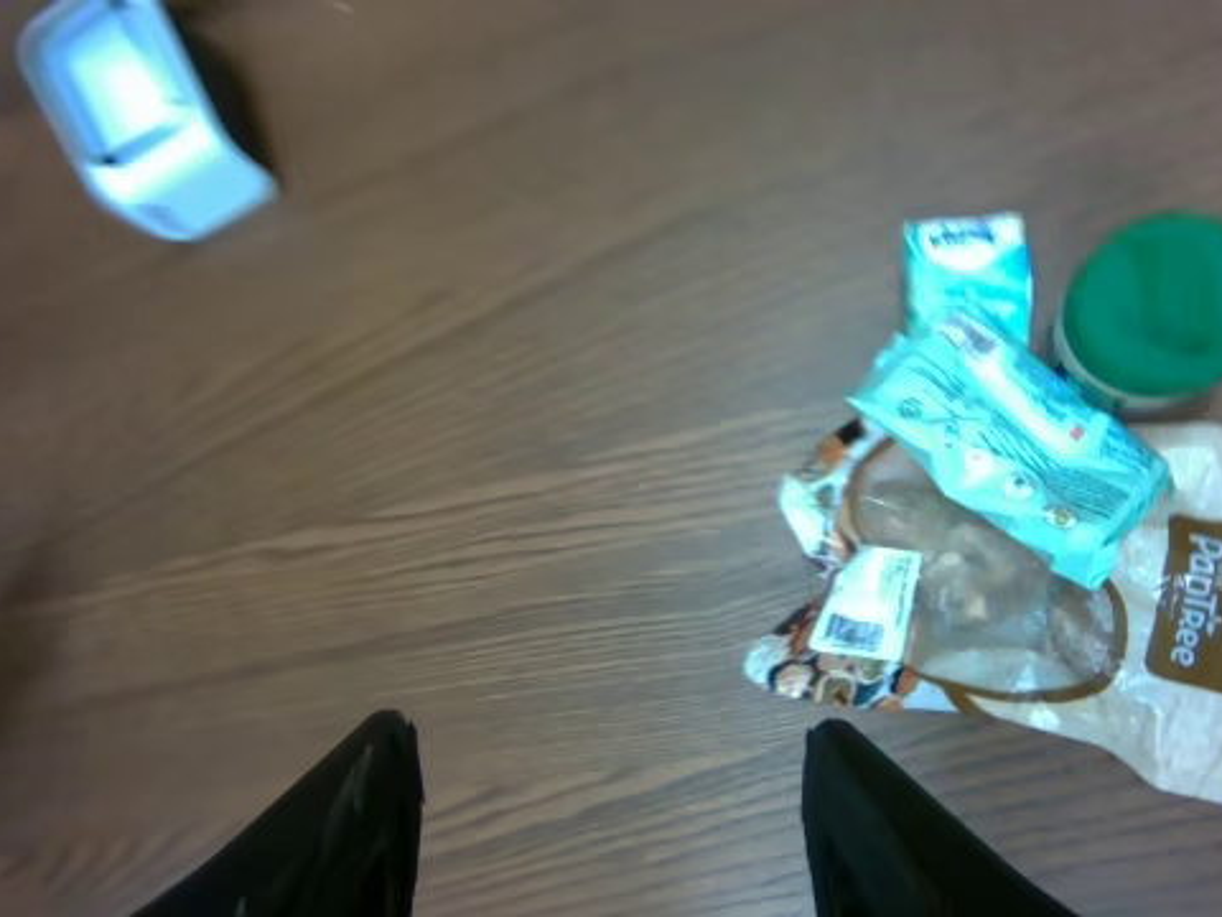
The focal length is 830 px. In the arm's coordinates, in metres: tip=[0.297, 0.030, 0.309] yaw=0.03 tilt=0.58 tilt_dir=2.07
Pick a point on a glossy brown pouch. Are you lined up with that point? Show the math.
Glossy brown pouch: at (1213, 635)
Where the gripper would land: (816, 582)
Gap right in the picture ≈ 0.157 m
Gap up in the picture ≈ -0.018 m
Picture right, in the arm's axes = (cos(yaw), sin(yaw)) = (cos(0.03), sin(0.03)) = (1.000, 0.030)
Picture up, in the arm's axes = (-sin(yaw), cos(yaw)) = (-0.030, 1.000)
Move = gap right × picture right + gap up × picture up = 0.157 × (1.000, 0.030) + (-0.018) × (-0.030, 1.000) = (0.158, -0.013) m
Goal = tip + move = (0.297, 0.030) + (0.158, -0.013) = (0.455, 0.017) m
Length of the move = √(0.158² + (-0.013)²) = 0.159 m
Lined up (within 0.02 m)? 0.159 ≥ 0.02, so no
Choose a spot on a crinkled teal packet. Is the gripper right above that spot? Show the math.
Crinkled teal packet: at (1009, 419)
Where the gripper would land: (816, 582)
Gap right in the picture ≈ 0.080 m
Gap up in the picture ≈ 0.070 m
Picture right, in the arm's axes = (cos(yaw), sin(yaw)) = (cos(0.03), sin(0.03)) = (1.000, 0.030)
Picture up, in the arm's axes = (-sin(yaw), cos(yaw)) = (-0.030, 1.000)
Move = gap right × picture right + gap up × picture up = 0.080 × (1.000, 0.030) + 0.070 × (-0.030, 1.000) = (0.078, 0.072) m
Goal = tip + move = (0.297, 0.030) + (0.078, 0.072) = (0.375, 0.102) m
Length of the move = √(0.078² + 0.072²) = 0.106 m
Lined up (within 0.02 m)? 0.106 ≥ 0.02, so no
